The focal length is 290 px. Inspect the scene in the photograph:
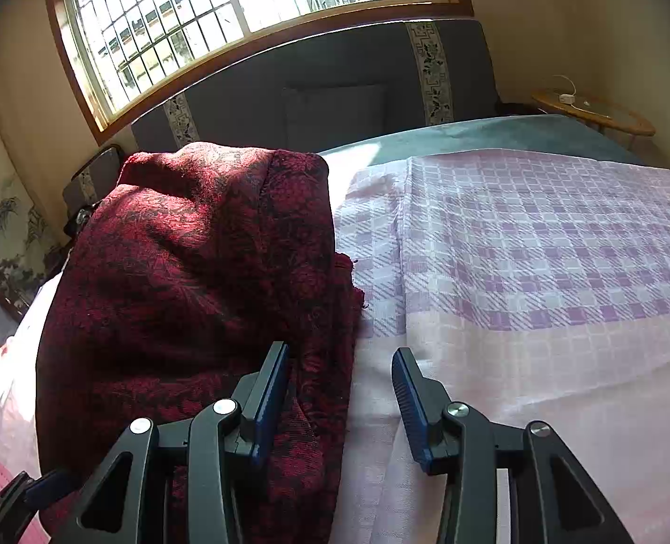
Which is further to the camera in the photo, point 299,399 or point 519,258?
point 519,258

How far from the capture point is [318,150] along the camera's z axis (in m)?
0.970

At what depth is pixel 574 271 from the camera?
138 millimetres

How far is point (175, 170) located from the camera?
17.4 cm

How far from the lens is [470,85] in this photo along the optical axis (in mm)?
826

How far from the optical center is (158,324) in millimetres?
120

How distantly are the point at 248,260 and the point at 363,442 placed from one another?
99 mm

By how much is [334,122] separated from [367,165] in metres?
0.725

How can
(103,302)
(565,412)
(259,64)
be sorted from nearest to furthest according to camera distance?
(565,412) → (103,302) → (259,64)

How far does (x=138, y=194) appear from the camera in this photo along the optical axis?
0.172 m

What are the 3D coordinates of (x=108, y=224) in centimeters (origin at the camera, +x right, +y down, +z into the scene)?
(-14.9, -3.2, 14.8)

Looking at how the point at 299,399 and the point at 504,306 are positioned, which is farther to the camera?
the point at 504,306

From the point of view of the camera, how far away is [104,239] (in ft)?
0.453

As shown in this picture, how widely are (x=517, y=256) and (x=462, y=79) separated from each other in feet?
3.344

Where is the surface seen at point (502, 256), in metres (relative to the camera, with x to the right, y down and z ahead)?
(0.106, -0.010, 0.163)

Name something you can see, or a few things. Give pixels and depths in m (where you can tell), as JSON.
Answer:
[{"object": "dark padded headboard", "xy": [343, 78], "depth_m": 0.867}, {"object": "teal blanket", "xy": [484, 134], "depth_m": 0.307}, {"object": "round wooden side table", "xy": [592, 111]}, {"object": "barred window", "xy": [201, 17]}]

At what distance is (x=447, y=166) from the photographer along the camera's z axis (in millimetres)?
244

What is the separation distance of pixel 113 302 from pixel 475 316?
0.607ft
